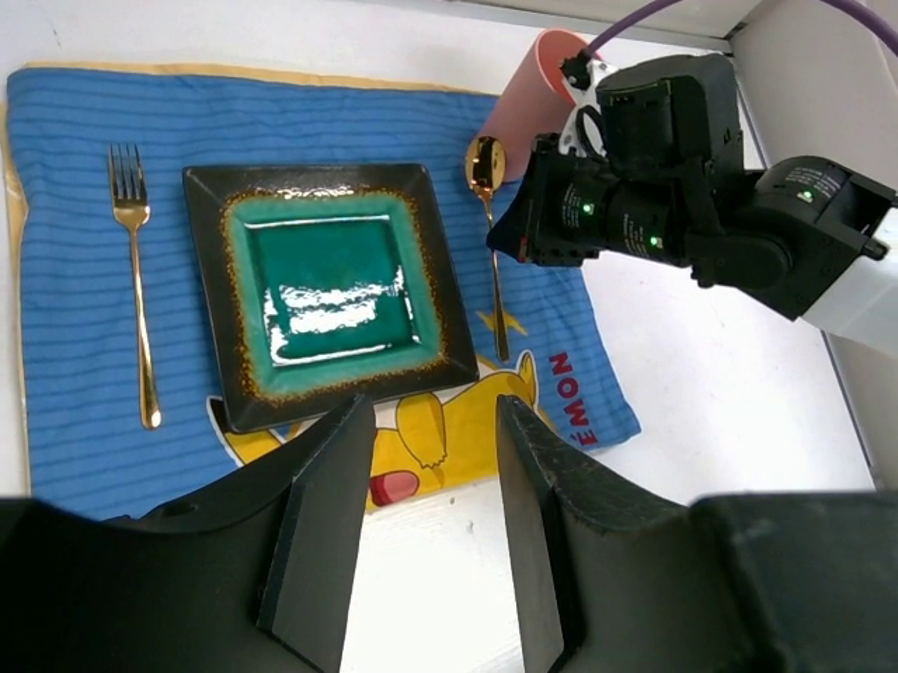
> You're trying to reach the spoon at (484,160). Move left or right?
right
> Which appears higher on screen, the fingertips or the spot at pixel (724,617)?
the fingertips
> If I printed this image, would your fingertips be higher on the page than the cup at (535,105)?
no
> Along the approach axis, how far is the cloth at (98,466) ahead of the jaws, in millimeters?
84
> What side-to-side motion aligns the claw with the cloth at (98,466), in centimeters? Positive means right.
-23.0
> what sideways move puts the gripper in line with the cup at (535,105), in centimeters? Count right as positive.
7.4
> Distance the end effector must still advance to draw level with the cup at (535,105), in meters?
0.349
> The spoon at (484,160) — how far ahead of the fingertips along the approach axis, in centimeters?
36.7
